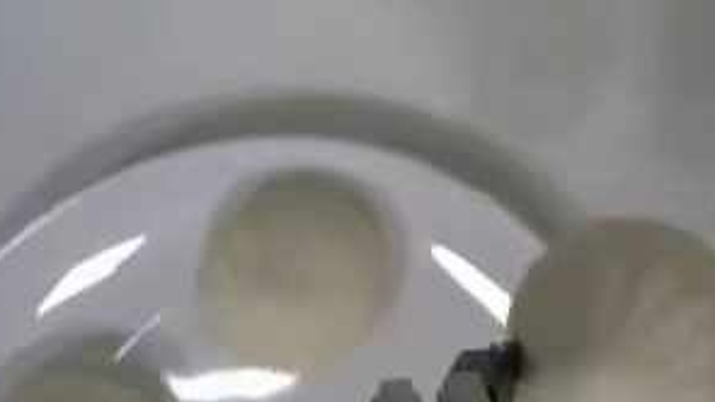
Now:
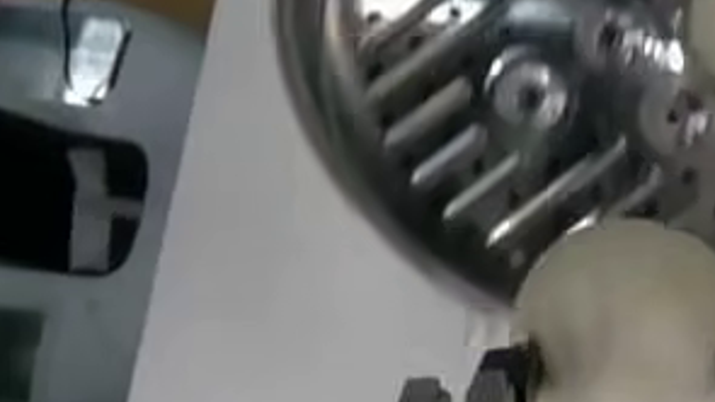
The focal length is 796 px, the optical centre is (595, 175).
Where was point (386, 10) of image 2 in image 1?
out of view
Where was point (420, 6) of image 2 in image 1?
out of view
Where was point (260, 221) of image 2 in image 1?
out of view
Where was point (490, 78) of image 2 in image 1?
out of view
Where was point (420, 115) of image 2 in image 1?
out of view
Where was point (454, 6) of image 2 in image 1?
out of view
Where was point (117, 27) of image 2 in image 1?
out of view
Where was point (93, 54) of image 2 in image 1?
out of view
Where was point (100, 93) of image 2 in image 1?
out of view
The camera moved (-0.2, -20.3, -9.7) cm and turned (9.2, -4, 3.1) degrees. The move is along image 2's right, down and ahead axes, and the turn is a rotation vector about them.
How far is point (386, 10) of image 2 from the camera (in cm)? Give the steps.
Same point in image 1: out of view, so can't triangulate
Estimated depth ≈ 39.5 cm
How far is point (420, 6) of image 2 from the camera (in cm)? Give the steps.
Same point in image 1: out of view, so can't triangulate
Estimated depth ≈ 39.8 cm
